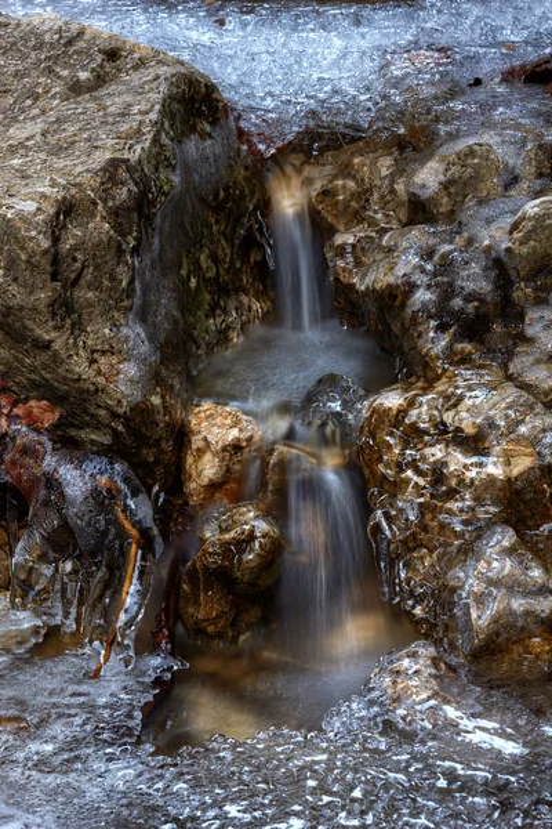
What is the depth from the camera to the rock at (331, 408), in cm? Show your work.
Opposite edges: (344, 376), (322, 440)
Actual size across the view: about 25.3 cm
Size in the image = sqrt((344 - 322)^2 + (440 - 376)^2) = 68 px
Focal length: about 880 px
Depth = focal length * actual size / size in the image = 880 * 25.3 / 68 = 327.4 cm
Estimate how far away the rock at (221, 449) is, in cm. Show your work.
Opposite edges: (206, 402), (206, 506)
Actual size across the view: about 39.4 cm
Size in the image = 506 - 402 = 104 px
Depth = focal length * actual size / size in the image = 880 * 39.4 / 104 = 333.4 cm
